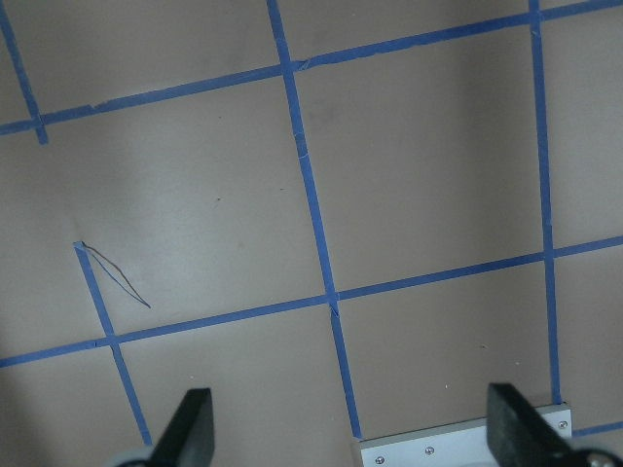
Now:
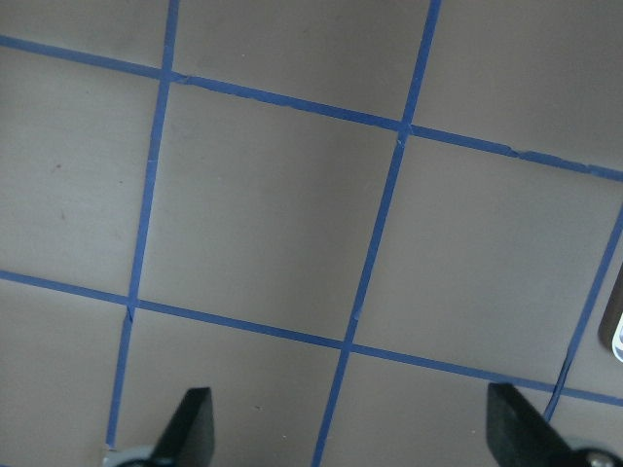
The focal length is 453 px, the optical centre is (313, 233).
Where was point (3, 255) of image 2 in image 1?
[198, 304]
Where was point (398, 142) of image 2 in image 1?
[533, 34]
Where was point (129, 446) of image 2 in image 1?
[377, 432]
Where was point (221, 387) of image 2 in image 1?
[442, 343]
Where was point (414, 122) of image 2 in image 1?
[541, 6]
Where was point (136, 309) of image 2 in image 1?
[338, 302]
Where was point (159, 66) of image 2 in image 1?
[277, 62]
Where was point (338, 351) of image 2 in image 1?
[542, 263]
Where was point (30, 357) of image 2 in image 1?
[256, 387]
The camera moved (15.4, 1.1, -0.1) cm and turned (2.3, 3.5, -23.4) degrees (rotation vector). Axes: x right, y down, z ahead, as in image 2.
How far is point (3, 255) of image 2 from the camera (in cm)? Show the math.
Match in image 1: (198, 304)
Lens distortion: small
Without the rotation = (198, 304) rotated by (-2.3, -3.5, 23.4) degrees = (145, 265)
Shift in x = 145 - 3 = 142 px
Pixels from centre = 145 - 313 = -168 px
Depth = (focal length * move right - pixels from centre * move ahead) / shift = (453 * 15.4 - (-168) * (-0.1)) / 142 = (6976.2 - 16.8) / 142 = 6959.4 / 142 = 49.0 cm
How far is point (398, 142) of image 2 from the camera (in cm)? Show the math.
Match in image 1: (533, 34)
Lens distortion: small
Without the rotation = (533, 34) rotated by (-2.3, -3.5, 23.4) degrees = (552, 154)
Shift in x = 552 - 398 = 154 px
Pixels from centre = 552 - 313 = 239 px
Depth = (focal length * move right - pixels from centre * move ahead) / shift = (453 * 15.4 - 239 * (-0.1)) / 154 = (6976.2 - (-23.9)) / 154 = 7000.1 / 154 = 45.5 cm
